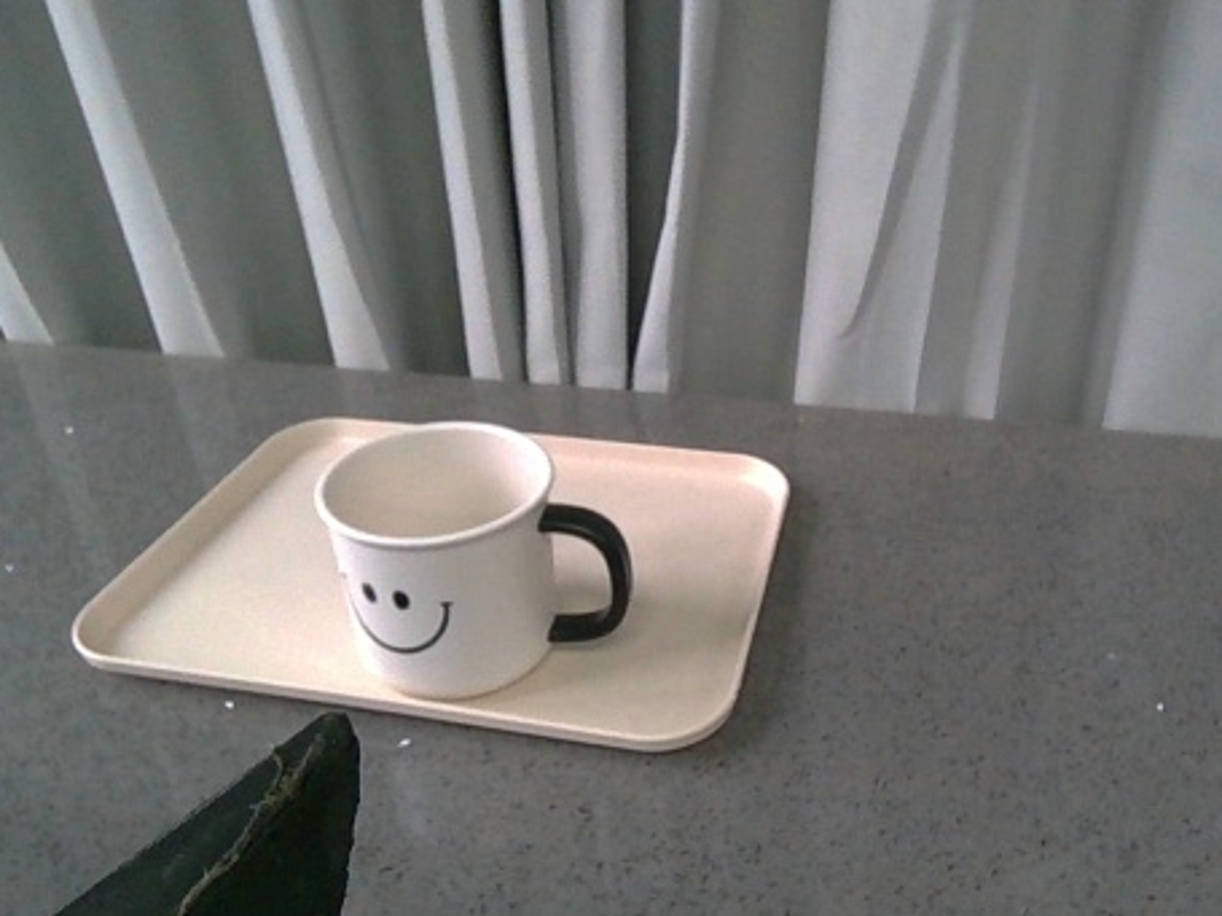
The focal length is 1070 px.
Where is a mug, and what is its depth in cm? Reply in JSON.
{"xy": [436, 511], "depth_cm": 48.7}
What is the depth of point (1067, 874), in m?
0.376
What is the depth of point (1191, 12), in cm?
51.4
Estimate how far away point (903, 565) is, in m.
0.537
